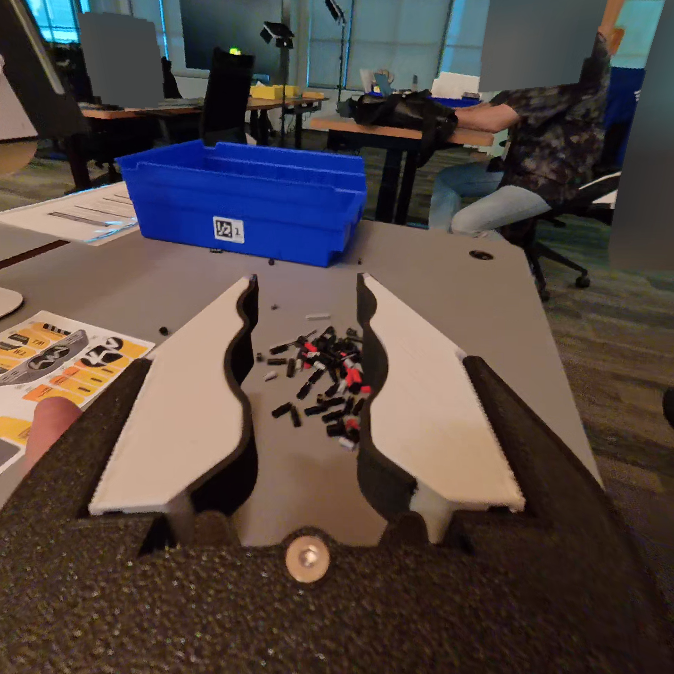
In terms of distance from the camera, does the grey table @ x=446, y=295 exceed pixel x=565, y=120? no
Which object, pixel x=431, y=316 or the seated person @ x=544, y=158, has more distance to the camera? seated person @ x=544, y=158
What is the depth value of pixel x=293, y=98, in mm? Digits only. 4006
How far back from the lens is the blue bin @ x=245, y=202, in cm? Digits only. 43.7
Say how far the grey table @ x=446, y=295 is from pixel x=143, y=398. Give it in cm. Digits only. 40.9
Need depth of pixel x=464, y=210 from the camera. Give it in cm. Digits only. 182.0
